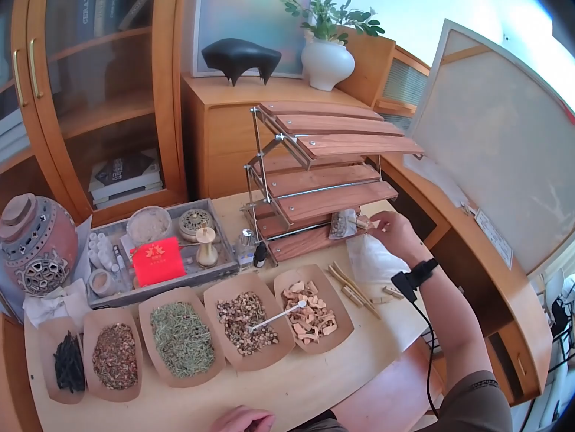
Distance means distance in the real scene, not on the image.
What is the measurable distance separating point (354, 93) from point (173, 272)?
0.953 m

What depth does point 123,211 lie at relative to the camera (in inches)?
23.98

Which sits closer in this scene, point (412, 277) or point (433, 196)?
point (412, 277)

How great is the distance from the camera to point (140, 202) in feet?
2.111

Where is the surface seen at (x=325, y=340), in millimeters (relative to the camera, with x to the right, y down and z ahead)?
(75, 228, 374)

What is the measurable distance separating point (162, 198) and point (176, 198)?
49 millimetres

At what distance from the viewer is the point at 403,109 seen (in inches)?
38.19

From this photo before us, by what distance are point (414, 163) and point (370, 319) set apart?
2.339 ft

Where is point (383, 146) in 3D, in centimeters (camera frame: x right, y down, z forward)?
(15.8, -11.3, 33.9)

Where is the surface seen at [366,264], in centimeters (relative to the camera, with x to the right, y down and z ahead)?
(18.5, 11.1, 50.5)

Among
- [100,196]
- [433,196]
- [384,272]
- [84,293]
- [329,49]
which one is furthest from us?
[433,196]

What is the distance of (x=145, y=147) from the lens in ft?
2.330

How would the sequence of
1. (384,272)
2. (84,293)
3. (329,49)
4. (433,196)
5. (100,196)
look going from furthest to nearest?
(433,196) → (329,49) → (100,196) → (384,272) → (84,293)

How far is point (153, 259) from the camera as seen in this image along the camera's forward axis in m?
0.359

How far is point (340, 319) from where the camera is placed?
0.400 meters

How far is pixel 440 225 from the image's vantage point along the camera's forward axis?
2.307ft

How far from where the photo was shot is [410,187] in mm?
786

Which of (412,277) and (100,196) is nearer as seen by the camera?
(412,277)

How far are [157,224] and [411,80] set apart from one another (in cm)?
128.3

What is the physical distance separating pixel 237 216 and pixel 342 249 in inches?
10.31

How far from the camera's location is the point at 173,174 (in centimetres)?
63.9

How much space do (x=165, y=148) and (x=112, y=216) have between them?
29.7cm

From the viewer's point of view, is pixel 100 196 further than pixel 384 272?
Yes
